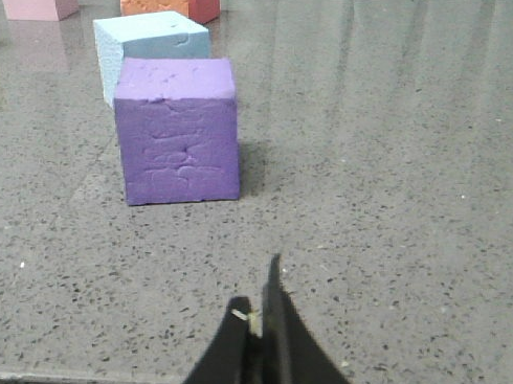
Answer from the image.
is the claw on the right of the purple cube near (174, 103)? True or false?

true

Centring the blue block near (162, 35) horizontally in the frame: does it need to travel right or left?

right

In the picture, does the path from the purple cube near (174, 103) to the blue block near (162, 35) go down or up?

up

